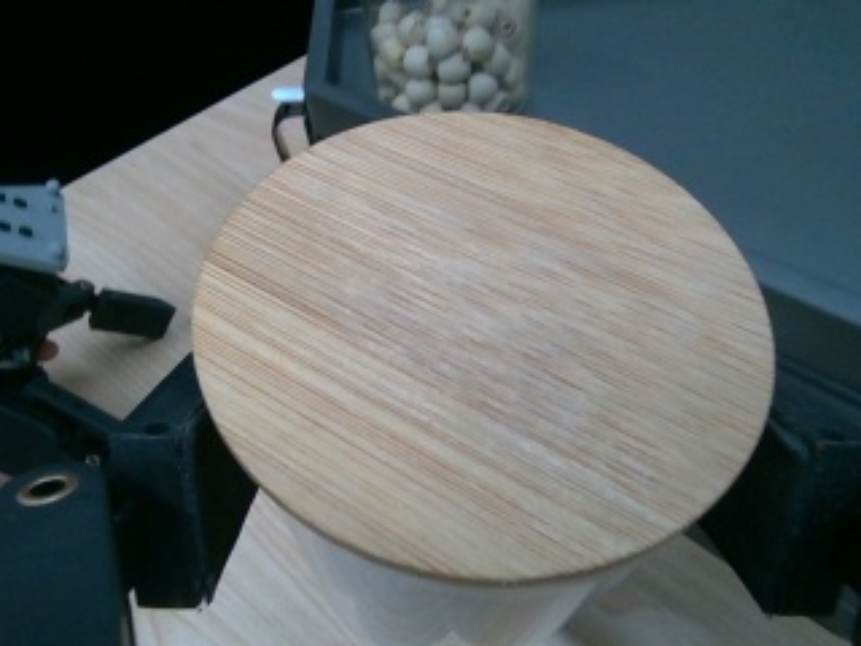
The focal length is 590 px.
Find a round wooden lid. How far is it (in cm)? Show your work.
Position in the image: (485, 332)
Opposite edges: (195, 348), (770, 348)
Size in the image = 770 - 195 = 575 px
True size ~ 6.7 cm
Depth = focal length * true size / size in the image = 590 * 6.7 / 575 = 6.9 cm
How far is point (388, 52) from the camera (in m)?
0.21
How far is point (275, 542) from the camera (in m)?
0.25
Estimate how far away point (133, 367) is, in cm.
32.3
